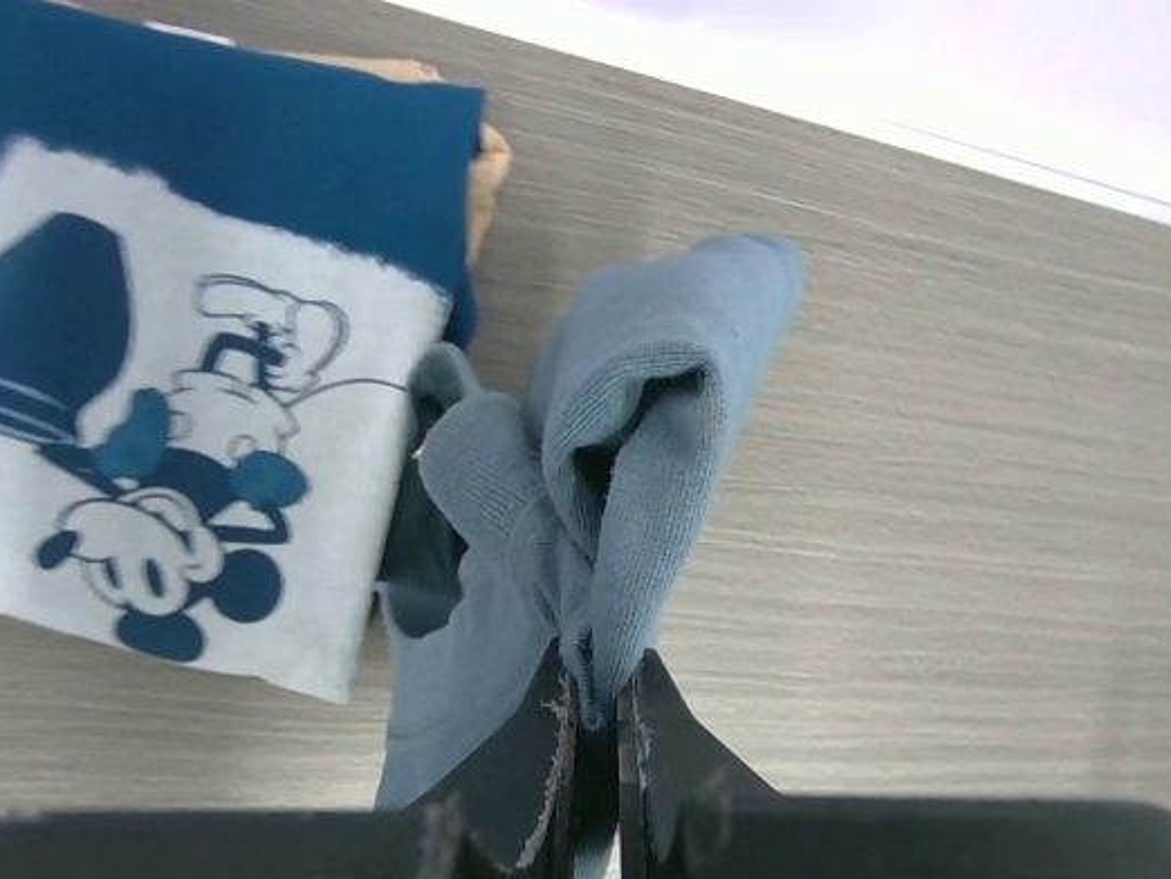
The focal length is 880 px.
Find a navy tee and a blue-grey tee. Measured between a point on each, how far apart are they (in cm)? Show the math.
Navy tee: at (153, 384), depth ≈ 29.0 cm
Blue-grey tee: at (638, 424), depth ≈ 13.8 cm
Gap in the image plane ≈ 16.2 cm
Depth gap = 29.0 - 13.8 = 15.2 cm
Total distance = √(gap in the image plane² + depth gap²) = √(16.2² + 15.2²) = 22.2 cm
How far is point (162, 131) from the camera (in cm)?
30.2
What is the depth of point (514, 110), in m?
0.39
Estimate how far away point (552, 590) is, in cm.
15.2
